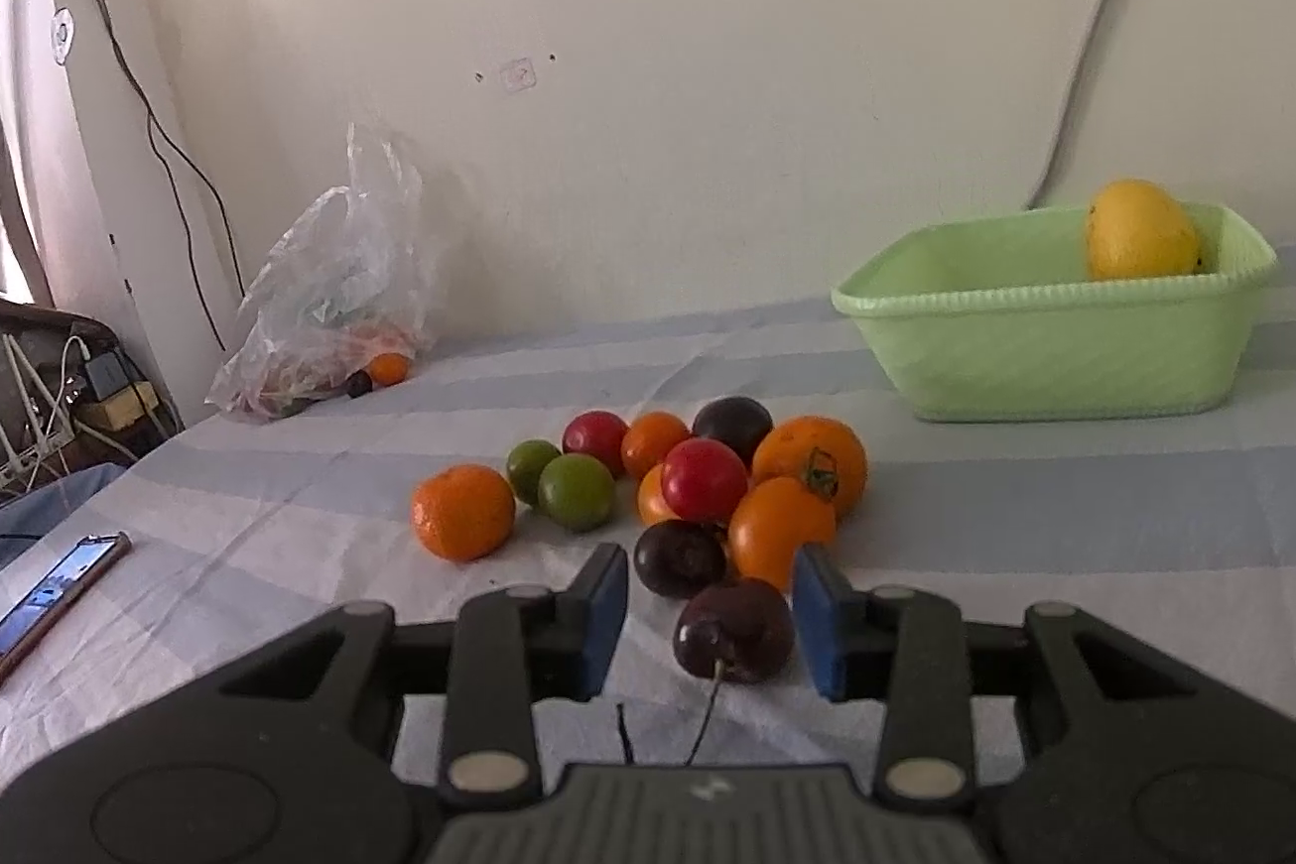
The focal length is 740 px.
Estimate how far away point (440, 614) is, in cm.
24.2
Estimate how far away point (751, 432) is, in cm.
25.0
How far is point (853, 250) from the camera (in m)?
0.50
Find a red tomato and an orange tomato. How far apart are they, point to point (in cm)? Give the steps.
Red tomato: pixel (704, 476), depth ≈ 21.5 cm
Orange tomato: pixel (803, 449), depth ≈ 22.7 cm
Offset across the image ≈ 3.1 cm
Depth offset = 22.7 - 21.5 = 1.2 cm
Total distance = √(offset across the image² + depth offset²) = √(3.1² + 1.2²) = 3.3 cm
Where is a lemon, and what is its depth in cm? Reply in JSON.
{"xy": [1139, 230], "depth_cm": 28.0}
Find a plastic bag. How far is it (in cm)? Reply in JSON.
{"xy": [345, 288], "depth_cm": 59.5}
